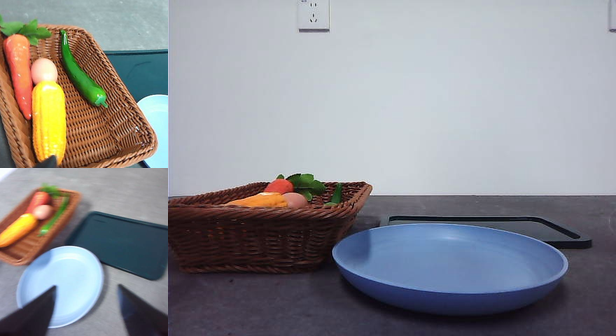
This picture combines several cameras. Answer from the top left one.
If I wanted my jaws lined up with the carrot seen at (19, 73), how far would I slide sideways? Maybe 15 centimeters left.
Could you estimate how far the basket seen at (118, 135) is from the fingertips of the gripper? Close to 26 centimeters.
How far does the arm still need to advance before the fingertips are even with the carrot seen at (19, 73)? It's 24 centimeters.
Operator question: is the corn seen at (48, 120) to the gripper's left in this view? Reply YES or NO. YES.
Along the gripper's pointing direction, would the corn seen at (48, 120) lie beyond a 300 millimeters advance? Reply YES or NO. NO.
